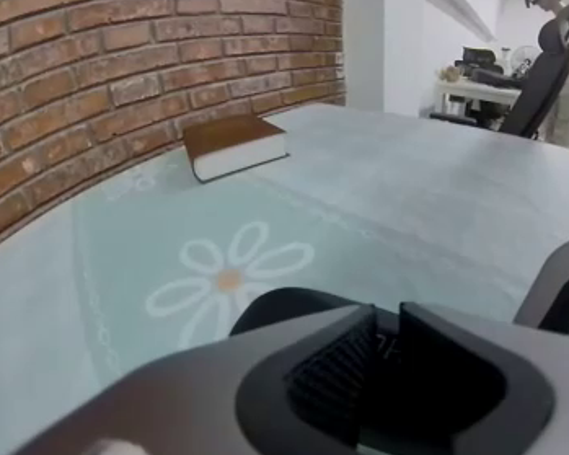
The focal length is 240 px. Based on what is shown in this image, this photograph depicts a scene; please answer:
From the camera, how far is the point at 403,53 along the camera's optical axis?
0.753 m

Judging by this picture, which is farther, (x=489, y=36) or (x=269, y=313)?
(x=489, y=36)

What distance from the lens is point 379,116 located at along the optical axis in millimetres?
568

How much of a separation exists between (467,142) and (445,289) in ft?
1.212

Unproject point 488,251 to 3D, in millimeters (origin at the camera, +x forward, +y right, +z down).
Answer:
(182, 189, 31)

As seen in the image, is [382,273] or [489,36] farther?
[489,36]

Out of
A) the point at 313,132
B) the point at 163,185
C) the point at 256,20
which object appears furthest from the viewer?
the point at 256,20

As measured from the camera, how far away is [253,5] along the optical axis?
1.820 ft

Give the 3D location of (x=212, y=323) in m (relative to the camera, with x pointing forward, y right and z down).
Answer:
(0.203, -0.059, 0.075)

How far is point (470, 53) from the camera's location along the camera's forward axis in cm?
135.2

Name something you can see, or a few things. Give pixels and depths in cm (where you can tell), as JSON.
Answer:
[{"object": "brown book", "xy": [237, 145], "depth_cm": 39.5}, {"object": "dark case", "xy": [282, 309], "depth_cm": 14.6}, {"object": "brick wall", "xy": [82, 20]}, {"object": "person", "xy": [563, 17], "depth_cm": 21.1}]

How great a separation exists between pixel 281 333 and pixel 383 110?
96.7 centimetres

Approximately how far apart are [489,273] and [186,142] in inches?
19.71

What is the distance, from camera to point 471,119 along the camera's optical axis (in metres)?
0.810

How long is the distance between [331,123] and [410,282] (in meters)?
0.487

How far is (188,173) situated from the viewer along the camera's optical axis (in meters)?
0.445

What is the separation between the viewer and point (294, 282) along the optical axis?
0.718 feet

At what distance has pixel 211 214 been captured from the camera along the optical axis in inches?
12.99
